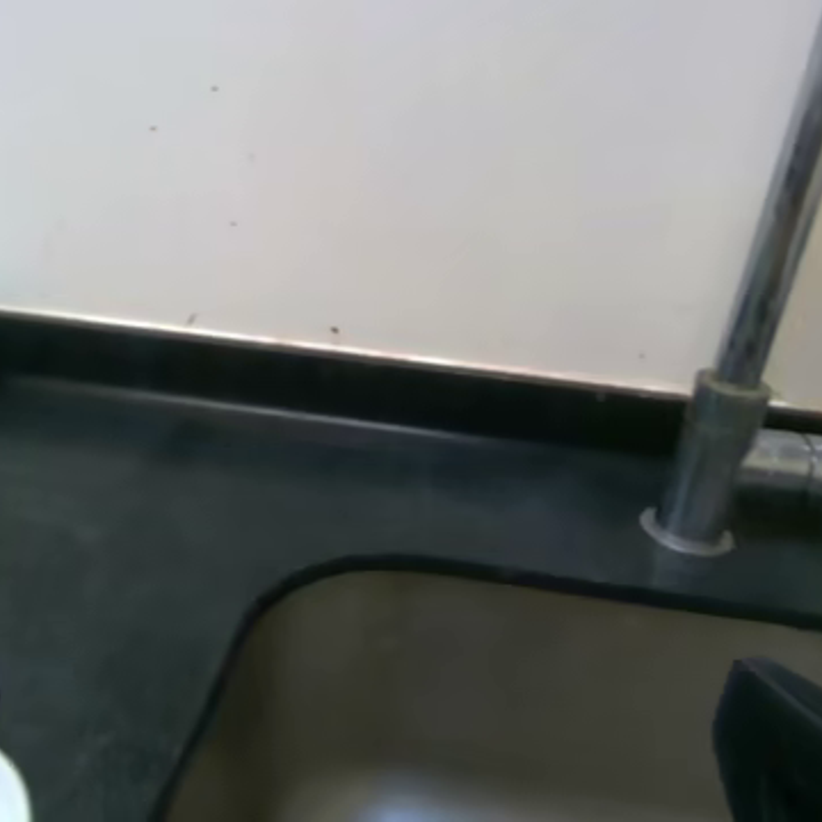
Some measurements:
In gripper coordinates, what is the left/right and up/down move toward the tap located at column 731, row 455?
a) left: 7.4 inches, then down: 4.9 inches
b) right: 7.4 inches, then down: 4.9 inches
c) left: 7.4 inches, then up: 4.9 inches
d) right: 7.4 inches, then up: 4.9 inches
b)
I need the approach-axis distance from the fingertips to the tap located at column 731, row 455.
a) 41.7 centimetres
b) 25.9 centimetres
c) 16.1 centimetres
b)
